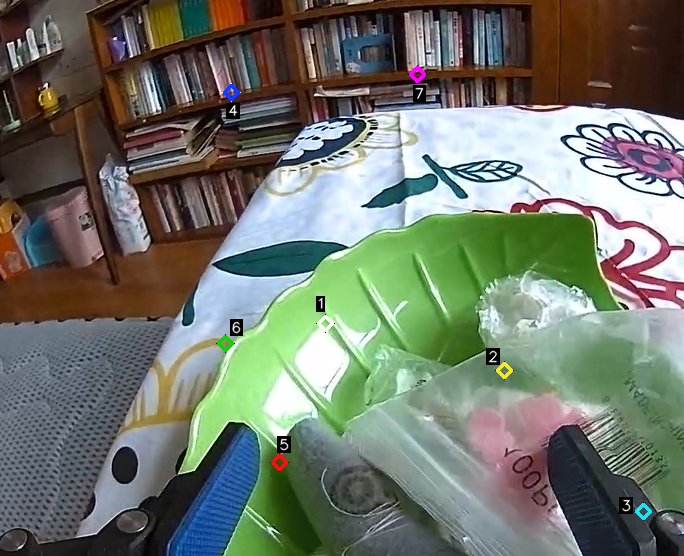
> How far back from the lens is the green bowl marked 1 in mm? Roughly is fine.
195
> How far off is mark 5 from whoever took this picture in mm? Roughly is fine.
154
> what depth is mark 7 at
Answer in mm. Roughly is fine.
1401
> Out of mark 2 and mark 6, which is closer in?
mark 2
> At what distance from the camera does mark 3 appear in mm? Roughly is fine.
64
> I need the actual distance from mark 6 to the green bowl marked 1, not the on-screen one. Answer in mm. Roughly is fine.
70
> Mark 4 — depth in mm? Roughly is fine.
1571
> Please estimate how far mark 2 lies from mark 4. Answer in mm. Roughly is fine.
1678
